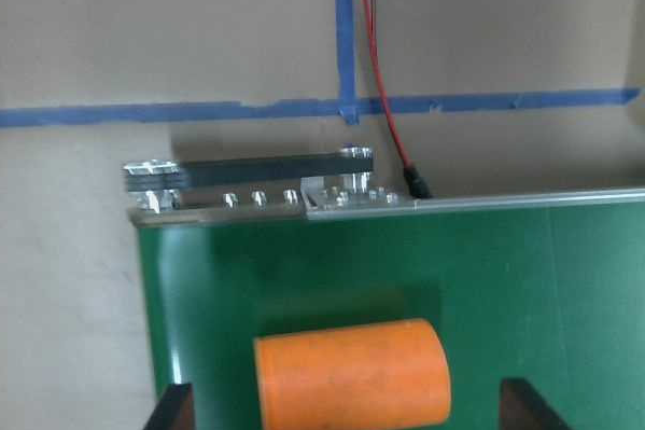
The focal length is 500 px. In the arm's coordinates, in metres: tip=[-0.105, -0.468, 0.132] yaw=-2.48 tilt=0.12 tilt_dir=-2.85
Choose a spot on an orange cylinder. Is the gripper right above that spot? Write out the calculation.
Orange cylinder: pixel (339, 383)
Spot straight below the gripper: (311, 307)
Offset right in the picture ≈ 0.007 m
Offset up in the picture ≈ -0.025 m
Picture right, in the arm's axes = (cos(yaw), sin(yaw)) = (cos(-2.48), sin(-2.48)) = (-0.789, -0.614)
Picture up, in the arm's axes = (-sin(yaw), cos(yaw)) = (0.614, -0.789)
Move = offset right × picture right + offset up × picture up = 0.007 × (-0.789, -0.614) + (-0.025) × (0.614, -0.789) = (-0.021, 0.015) m
New position = tip + move = (-0.105, -0.468) + (-0.021, 0.015) = (-0.126, -0.453) m
Distance to move = √((-0.021)² + 0.015²) = 0.026 m
Lined up (within 0.02 m)? 0.026 ≥ 0.02, so no
